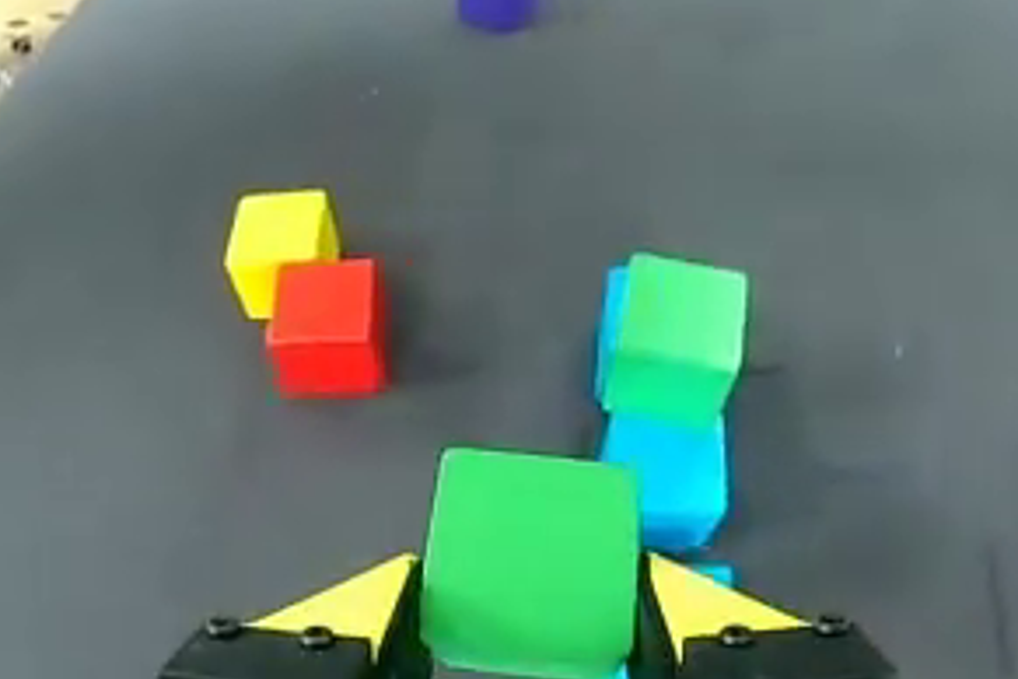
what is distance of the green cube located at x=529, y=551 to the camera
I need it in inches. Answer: I'd estimate 3.7in.
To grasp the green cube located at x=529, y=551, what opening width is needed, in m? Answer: Close to 0.028m.
